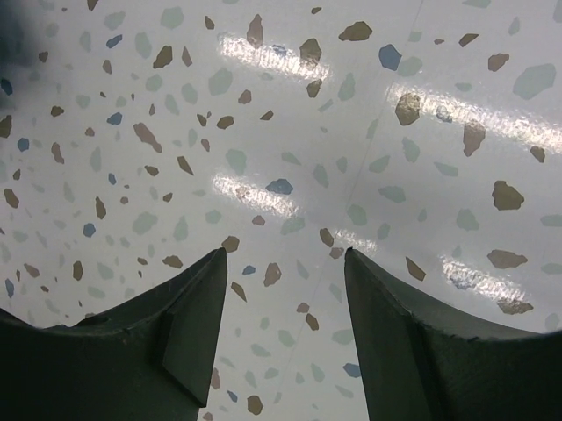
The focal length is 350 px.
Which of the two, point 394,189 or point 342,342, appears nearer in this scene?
point 394,189

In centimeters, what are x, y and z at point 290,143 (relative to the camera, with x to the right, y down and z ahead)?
(0.1, -4.9, 23.5)

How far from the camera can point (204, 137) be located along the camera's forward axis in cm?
25.4

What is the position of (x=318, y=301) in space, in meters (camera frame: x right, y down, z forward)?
(0.022, 0.062, 0.252)

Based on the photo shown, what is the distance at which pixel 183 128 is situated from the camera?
258mm

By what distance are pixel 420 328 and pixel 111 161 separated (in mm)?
285

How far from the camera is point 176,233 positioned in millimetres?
278

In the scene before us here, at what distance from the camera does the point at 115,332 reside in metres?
0.057

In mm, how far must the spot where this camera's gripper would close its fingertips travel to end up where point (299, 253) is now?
101

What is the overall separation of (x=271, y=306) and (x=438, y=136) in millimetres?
167

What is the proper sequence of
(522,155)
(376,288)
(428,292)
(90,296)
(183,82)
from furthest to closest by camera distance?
(90,296) → (183,82) → (428,292) → (522,155) → (376,288)

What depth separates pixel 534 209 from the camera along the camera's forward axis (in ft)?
0.653

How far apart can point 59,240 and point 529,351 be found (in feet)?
1.218

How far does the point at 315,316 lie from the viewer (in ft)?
0.837

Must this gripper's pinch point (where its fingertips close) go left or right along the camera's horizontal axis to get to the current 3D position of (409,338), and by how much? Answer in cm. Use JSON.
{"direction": "right", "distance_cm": 2.6}

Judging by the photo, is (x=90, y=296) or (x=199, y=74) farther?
(x=90, y=296)

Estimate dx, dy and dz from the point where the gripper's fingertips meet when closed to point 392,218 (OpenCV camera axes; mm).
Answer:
(69, -16, 75)

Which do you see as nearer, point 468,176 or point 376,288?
point 376,288

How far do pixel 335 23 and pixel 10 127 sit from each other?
0.302 meters

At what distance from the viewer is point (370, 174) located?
8.79 inches

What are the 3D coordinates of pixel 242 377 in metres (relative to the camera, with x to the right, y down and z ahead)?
(-0.038, 0.135, 0.287)

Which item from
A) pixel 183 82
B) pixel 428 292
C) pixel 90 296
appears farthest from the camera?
pixel 90 296

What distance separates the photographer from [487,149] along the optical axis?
200 mm

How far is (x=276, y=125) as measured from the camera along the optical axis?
0.236m

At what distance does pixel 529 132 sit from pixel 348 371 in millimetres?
197

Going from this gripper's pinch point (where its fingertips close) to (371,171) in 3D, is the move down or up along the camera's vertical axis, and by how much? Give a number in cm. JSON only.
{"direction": "up", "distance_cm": 4.7}

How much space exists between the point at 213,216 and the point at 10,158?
216mm
